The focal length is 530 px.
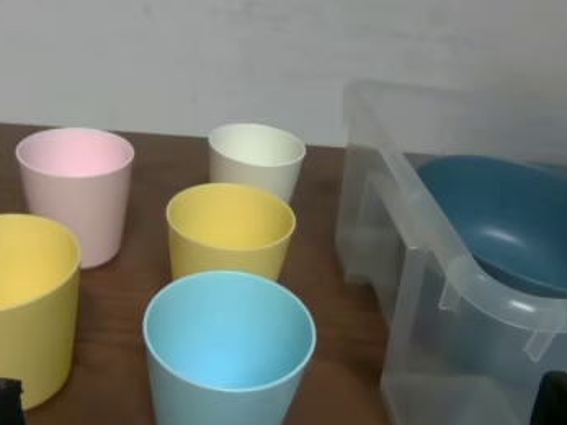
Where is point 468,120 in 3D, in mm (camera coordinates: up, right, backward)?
(74, 148, -432)

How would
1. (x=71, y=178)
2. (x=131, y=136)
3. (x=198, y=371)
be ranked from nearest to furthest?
(x=198, y=371), (x=71, y=178), (x=131, y=136)

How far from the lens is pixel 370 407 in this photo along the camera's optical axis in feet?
1.029

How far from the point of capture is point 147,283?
0.377 m

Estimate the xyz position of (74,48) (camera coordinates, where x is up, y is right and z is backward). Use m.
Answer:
(0.169, -0.215, -0.538)

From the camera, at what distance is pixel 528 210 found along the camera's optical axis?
1.366 ft

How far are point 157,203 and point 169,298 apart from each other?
0.776 feet

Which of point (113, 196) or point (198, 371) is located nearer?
point (198, 371)

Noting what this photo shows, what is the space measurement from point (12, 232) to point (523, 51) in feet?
1.854

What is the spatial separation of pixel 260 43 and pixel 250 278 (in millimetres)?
366

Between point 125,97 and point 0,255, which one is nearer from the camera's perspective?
point 0,255

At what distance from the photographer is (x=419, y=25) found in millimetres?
576

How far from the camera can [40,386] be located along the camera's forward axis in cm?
27.0

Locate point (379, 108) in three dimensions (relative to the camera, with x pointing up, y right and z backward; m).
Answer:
(0.081, 0.074, -0.415)

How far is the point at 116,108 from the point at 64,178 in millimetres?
269

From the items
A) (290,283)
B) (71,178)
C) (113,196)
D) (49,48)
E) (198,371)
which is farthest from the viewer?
(49,48)

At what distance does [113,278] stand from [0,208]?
132 mm

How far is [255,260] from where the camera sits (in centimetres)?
29.8

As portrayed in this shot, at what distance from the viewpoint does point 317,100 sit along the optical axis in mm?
606

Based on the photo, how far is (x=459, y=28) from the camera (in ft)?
1.919

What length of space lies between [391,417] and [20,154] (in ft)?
0.933

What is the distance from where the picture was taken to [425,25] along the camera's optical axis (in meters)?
0.577

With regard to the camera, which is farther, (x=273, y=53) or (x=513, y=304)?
(x=273, y=53)
